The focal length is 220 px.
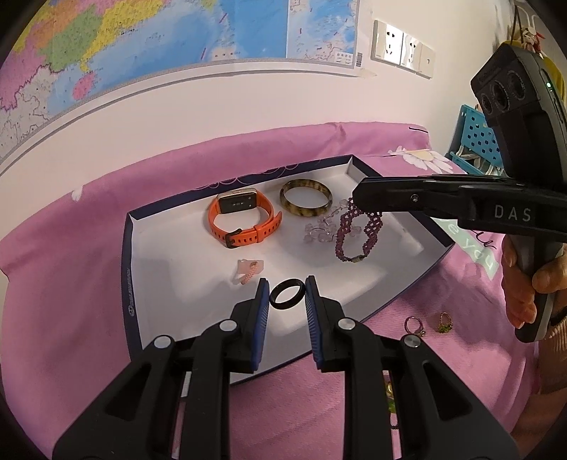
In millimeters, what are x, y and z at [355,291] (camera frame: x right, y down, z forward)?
(61, 55, 176)

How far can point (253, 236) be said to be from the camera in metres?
0.197

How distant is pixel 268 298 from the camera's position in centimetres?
10.8

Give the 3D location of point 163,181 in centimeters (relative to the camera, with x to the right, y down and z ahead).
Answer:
(-16.4, -6.3, 25.5)

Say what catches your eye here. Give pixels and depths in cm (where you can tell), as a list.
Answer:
- purple beaded bracelet [358, 235]
- pink sheet [71, 255]
- white box lid [129, 269]: 15.1 cm
- black ring [287, 298]
- clear crystal bracelet [321, 230]

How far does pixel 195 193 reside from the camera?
0.216m

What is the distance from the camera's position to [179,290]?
0.164 meters

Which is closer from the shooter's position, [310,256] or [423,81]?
[310,256]

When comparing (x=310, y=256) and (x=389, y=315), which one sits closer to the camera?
(x=389, y=315)

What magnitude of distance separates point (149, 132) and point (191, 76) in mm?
91

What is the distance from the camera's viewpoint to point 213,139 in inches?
10.89

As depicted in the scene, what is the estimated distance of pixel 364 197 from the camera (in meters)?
0.126

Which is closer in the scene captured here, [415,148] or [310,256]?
[310,256]

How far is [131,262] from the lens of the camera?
0.159 metres

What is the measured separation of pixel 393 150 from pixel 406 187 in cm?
42.4

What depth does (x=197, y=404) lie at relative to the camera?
0.135 feet

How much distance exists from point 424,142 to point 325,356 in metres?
0.622

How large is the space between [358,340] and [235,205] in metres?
0.189
